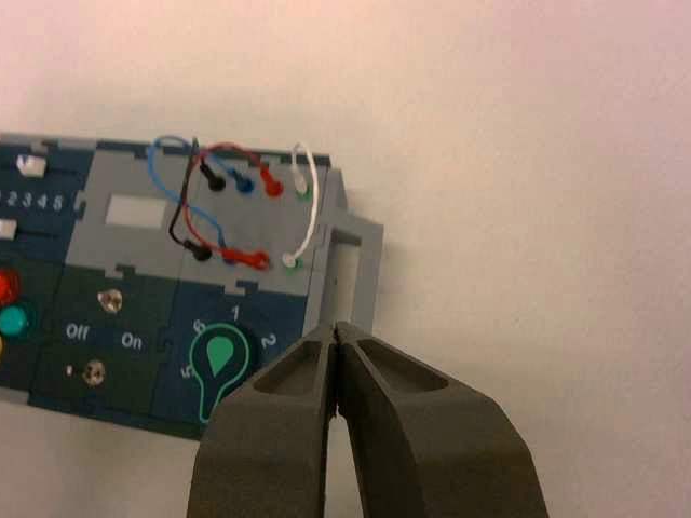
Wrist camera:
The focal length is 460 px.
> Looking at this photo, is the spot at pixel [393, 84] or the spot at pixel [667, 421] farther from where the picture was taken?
spot at pixel [393, 84]
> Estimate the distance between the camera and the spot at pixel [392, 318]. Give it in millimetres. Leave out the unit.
371
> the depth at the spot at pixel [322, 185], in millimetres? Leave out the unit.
343
